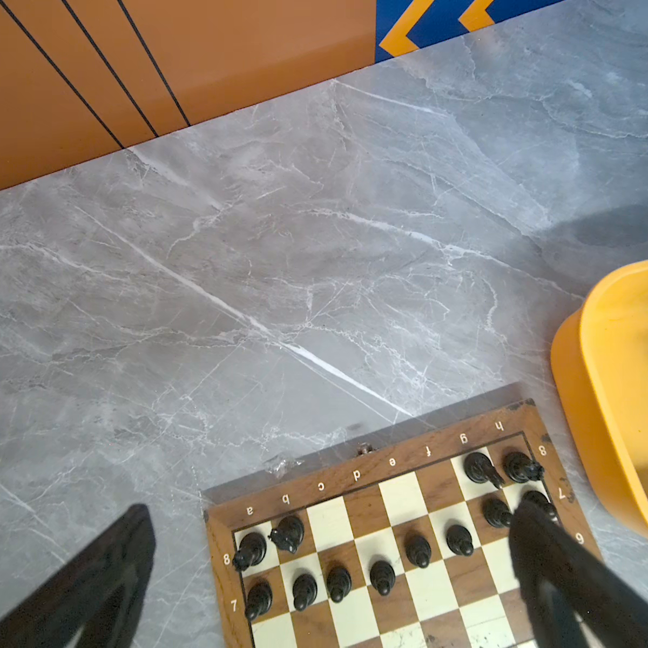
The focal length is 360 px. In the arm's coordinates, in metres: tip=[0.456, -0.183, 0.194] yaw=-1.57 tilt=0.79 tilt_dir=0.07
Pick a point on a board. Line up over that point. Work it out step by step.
Board: pixel (401, 489)
Going straight down, the gripper lands at: (348, 478)
Gap right in the picture ≈ 0.036 m
Gap up in the picture ≈ -0.007 m
Picture right, in the arm's axes = (cos(yaw), sin(yaw)) = (cos(-1.57), sin(-1.57)) = (0.001, -1.000)
Picture up, in the arm's axes = (-sin(yaw), cos(yaw)) = (1.000, 0.001)
Move = gap right * picture right + gap up * picture up = 0.036 * (0.001, -1.000) + (-0.007) * (1.000, 0.001) = (-0.007, -0.036) m
Goal = tip + move = (0.456, -0.183) + (-0.007, -0.036) = (0.449, -0.219) m
Distance to move = sqrt((-0.007)^2 + (-0.036)^2) = 0.037 m
Lined up before moving (within 0.02 m)? 0.037 >= 0.02, so no
